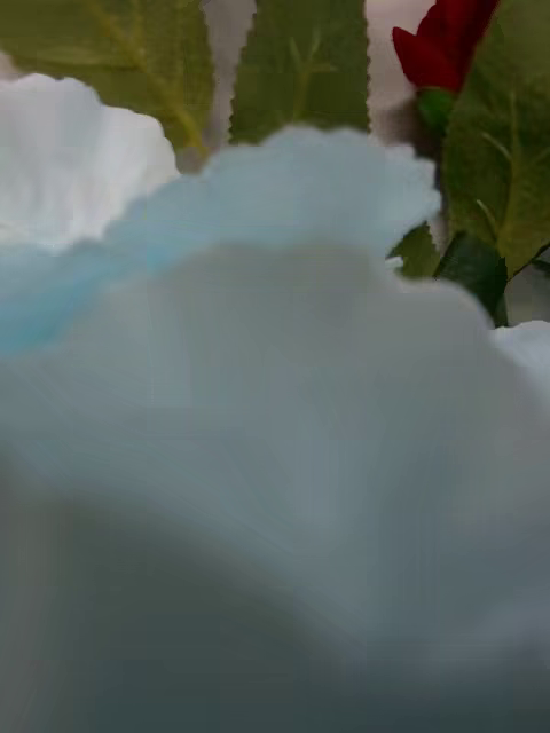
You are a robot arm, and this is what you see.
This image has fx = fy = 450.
> Locate the red bloom and estimate the distance from the camera (centimeters).
(x=440, y=46), 12 centimeters
> Checking: how far is the spot at (x=532, y=180) from my camera right now? No need to be exact.
Roughly 11 centimeters.
